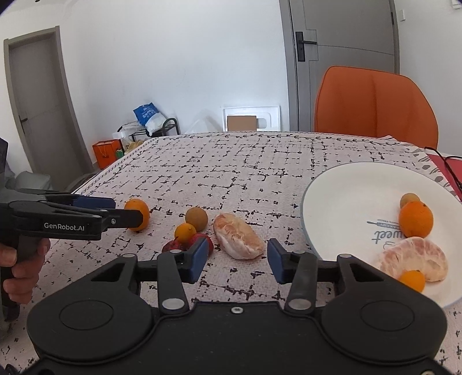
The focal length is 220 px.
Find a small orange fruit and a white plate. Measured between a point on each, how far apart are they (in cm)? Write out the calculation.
Small orange fruit: pixel (185, 231), depth: about 20.1 cm
White plate: pixel (350, 204), depth: about 21.9 cm
Offset across the image: about 17.9 cm
Depth offset = 21.9 - 20.1 = 1.8 cm
Straight-line distance = sqrt(offset across the image^2 + depth offset^2) = sqrt(17.9^2 + 1.8^2) = 18.0 cm
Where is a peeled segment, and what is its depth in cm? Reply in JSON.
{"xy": [416, 253], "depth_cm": 13.3}
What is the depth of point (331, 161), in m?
0.319
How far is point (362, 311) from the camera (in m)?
0.047
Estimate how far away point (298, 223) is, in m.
0.221
